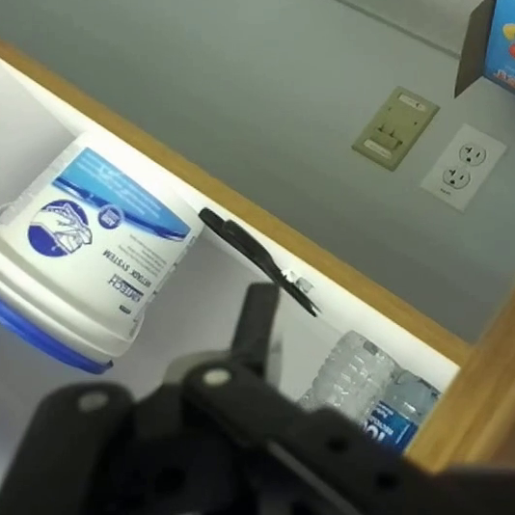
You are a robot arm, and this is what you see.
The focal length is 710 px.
**Question:** Measured side to side, is the white bucket seen at (x=74, y=257) larger than 10 centimetres? True or false?
**Answer:** true

**Question:** Tell me the distance from the viewpoint to the white bucket seen at (x=74, y=257). I need it in cm. No need to be exact. Spell it out.
**Answer:** sixty-six centimetres

